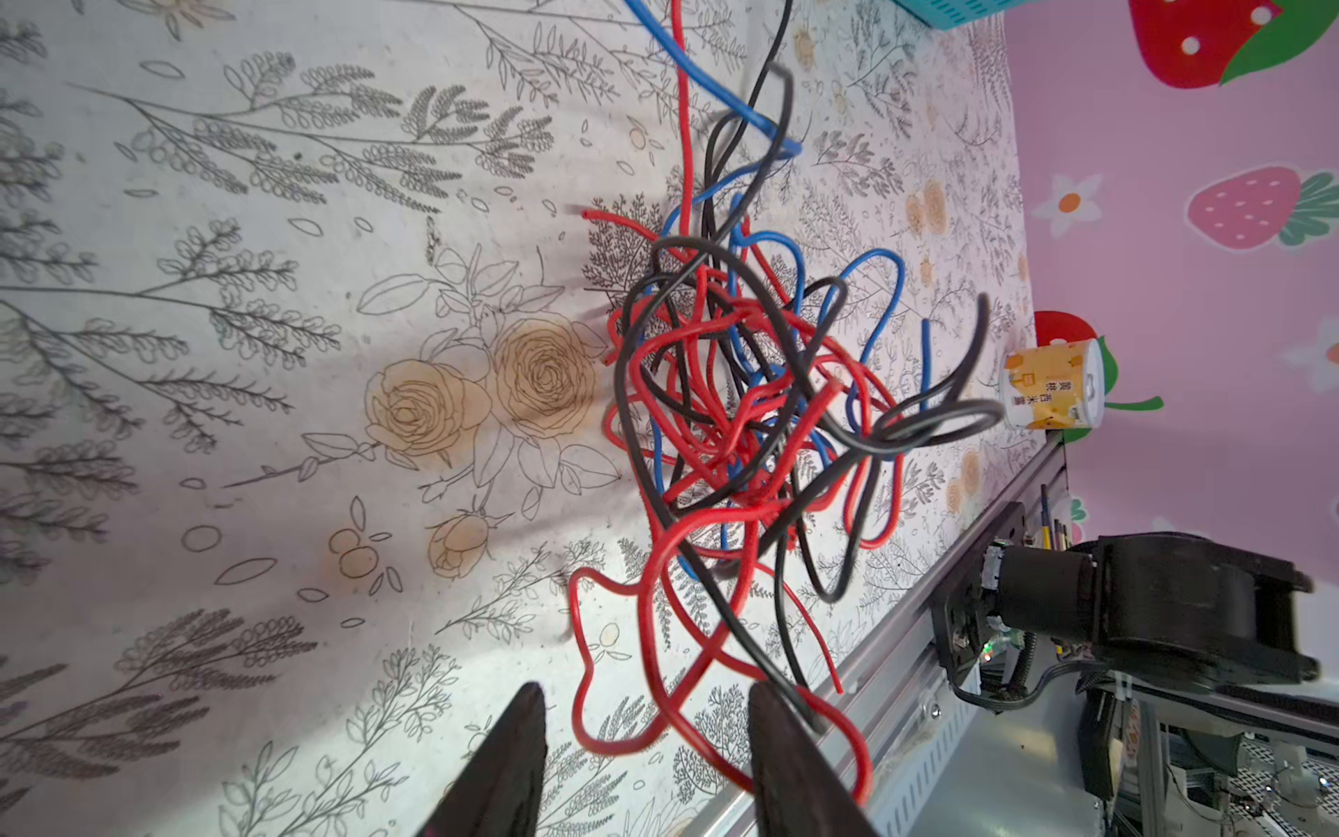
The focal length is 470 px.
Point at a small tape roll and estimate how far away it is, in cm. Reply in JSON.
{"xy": [1053, 379], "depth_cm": 41.1}
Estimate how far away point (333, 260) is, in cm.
12.3
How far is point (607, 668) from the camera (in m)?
0.17
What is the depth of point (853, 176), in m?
0.29
